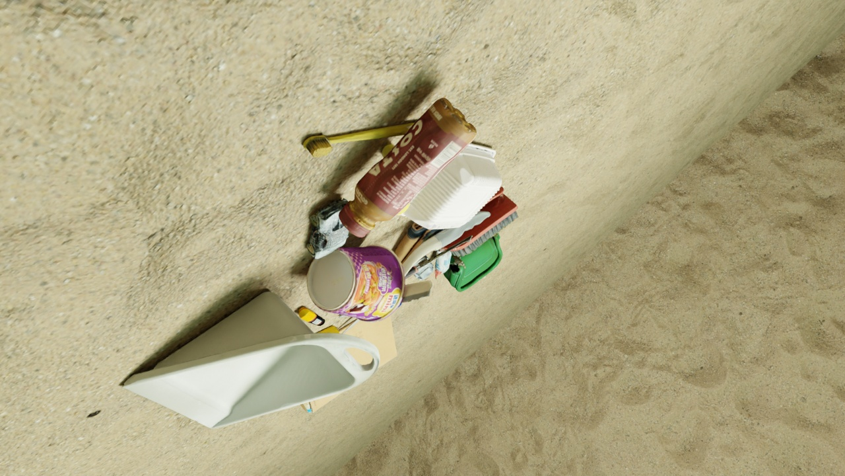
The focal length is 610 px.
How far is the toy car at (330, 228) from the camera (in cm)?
73.4
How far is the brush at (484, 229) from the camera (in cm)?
106.7
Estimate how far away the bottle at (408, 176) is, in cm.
66.1
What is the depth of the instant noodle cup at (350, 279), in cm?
81.8
